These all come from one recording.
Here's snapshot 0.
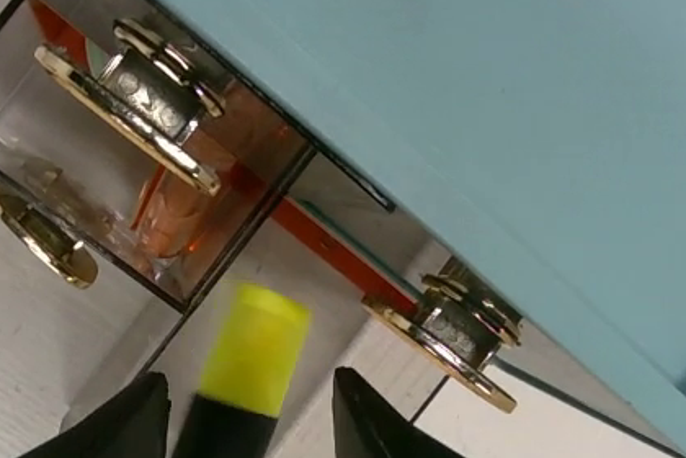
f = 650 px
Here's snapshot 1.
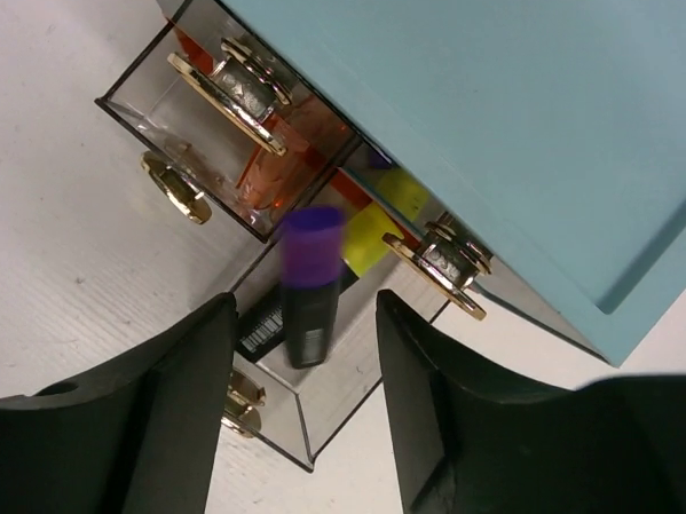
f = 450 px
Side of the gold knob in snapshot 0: left.
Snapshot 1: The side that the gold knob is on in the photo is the left.
